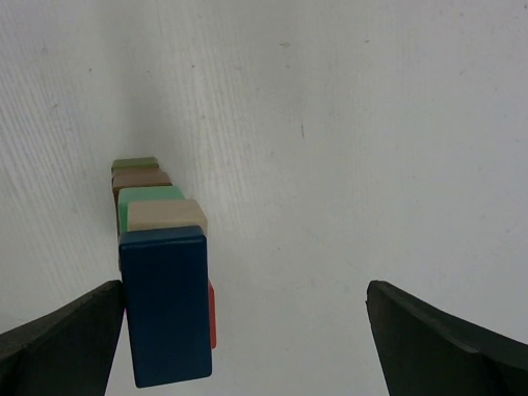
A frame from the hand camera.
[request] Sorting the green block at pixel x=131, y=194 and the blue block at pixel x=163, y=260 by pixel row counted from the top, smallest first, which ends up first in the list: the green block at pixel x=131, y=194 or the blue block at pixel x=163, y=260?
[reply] The green block
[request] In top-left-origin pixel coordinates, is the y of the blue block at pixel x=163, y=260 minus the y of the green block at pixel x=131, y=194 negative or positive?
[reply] Positive
